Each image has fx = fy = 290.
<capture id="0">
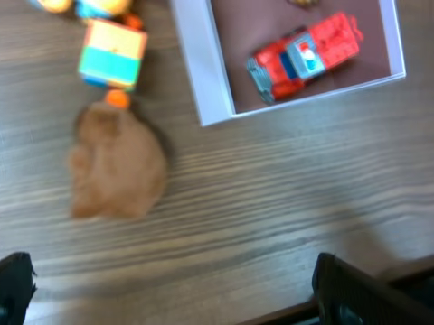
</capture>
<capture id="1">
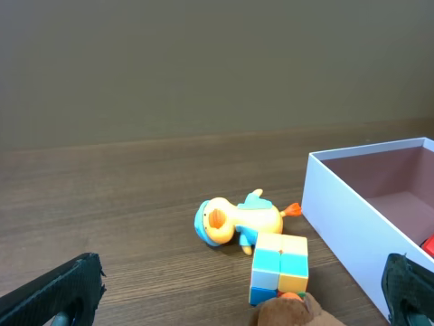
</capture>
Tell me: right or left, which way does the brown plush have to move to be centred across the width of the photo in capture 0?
right

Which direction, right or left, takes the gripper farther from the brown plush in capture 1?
left

